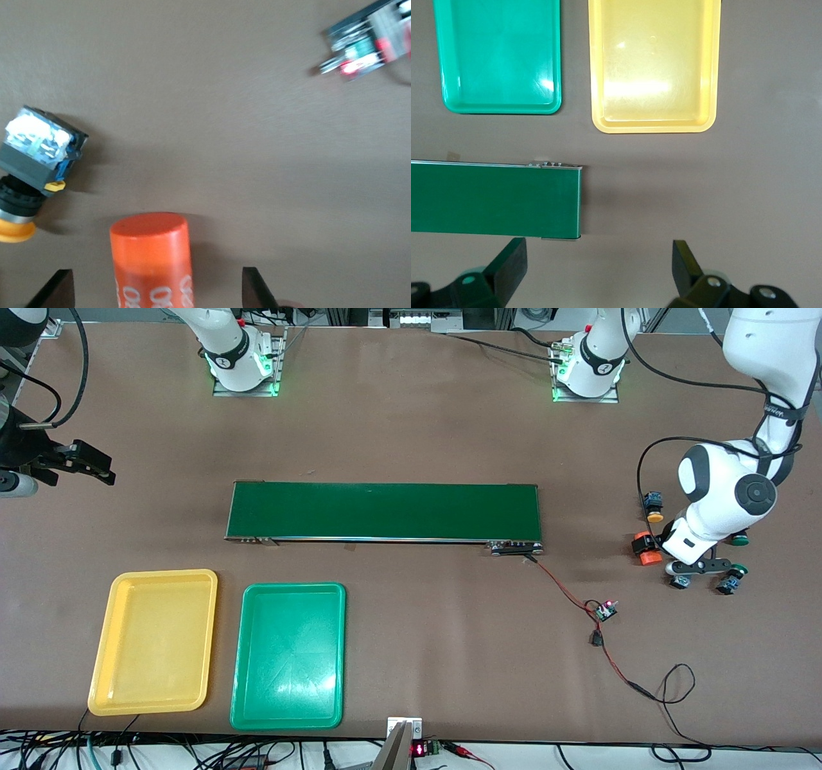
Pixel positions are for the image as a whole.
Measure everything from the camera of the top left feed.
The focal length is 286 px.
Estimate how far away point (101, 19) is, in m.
0.178
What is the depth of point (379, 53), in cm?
16.5
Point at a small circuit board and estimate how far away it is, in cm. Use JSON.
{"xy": [367, 50], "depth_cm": 16.6}
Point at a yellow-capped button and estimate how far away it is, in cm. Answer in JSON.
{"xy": [28, 171], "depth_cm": 16.5}
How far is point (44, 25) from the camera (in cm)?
18.0
